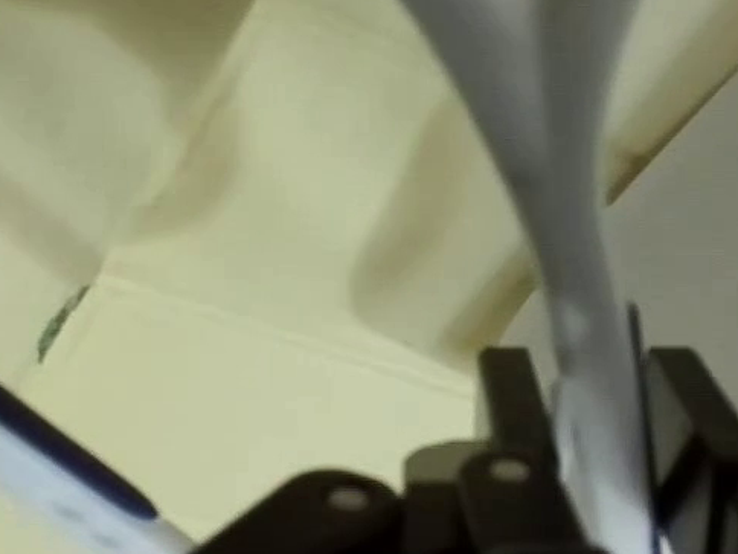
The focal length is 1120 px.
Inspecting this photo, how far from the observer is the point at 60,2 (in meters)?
0.185

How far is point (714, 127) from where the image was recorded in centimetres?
23.8

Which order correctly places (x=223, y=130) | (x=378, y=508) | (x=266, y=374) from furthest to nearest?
(x=266, y=374) → (x=223, y=130) → (x=378, y=508)

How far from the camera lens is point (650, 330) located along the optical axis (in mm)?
234

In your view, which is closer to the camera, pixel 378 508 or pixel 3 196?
pixel 378 508

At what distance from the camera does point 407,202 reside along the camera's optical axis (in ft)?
0.826

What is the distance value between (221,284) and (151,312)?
1.9 centimetres

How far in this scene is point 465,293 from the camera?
275 mm

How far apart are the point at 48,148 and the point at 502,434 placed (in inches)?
4.18

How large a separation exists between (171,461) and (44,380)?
46 millimetres

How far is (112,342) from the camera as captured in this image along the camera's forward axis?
27.0cm

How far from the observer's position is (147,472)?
30.7 cm

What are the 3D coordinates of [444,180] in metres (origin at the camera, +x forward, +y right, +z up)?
(0.249, 0.017, 0.021)

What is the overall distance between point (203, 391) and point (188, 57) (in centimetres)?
11.5

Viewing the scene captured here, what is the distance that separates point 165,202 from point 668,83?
4.36 inches

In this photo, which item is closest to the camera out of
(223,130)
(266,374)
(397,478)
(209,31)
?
(209,31)

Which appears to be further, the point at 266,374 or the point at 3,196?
the point at 266,374

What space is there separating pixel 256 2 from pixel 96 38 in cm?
3.5

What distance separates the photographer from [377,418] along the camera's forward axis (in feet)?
0.997

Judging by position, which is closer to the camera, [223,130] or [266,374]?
[223,130]

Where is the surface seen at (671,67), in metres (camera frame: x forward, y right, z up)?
(0.235, 0.064, 0.044)

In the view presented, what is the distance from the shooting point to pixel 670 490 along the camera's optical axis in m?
0.145

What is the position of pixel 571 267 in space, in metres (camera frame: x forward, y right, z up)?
(0.162, 0.029, 0.001)
